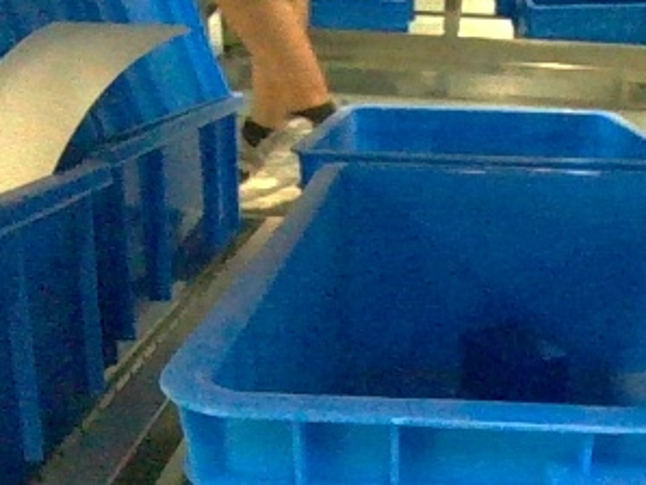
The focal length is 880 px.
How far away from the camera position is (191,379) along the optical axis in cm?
25.2

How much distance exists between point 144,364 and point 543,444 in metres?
0.451

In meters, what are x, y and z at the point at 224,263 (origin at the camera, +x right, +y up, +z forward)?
(-0.103, -0.024, 0.972)

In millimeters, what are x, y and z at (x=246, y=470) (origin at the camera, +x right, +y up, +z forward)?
(-21, -64, 244)

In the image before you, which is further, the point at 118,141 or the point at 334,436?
the point at 118,141

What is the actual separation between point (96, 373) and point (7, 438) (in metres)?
0.120

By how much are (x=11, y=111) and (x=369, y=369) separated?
11.43 inches

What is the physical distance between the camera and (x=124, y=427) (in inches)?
21.44

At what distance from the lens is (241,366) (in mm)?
294

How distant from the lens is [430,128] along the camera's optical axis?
3.459ft

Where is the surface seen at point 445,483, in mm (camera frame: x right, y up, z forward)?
(33, -67, 235)

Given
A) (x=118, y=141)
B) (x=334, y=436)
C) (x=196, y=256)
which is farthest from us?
(x=196, y=256)

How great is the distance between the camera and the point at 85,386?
0.620m

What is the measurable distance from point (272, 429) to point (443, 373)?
43.2 centimetres

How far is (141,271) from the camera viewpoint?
793mm

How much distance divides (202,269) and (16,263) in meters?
0.456

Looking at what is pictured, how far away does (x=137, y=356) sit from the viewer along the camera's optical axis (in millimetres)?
712

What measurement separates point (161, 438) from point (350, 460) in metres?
0.343

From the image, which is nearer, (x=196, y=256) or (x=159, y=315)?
(x=159, y=315)

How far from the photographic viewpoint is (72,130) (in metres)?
0.584

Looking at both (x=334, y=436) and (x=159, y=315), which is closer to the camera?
(x=334, y=436)

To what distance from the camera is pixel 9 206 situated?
491 millimetres

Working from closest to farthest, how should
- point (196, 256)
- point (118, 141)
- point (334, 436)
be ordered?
point (334, 436)
point (118, 141)
point (196, 256)
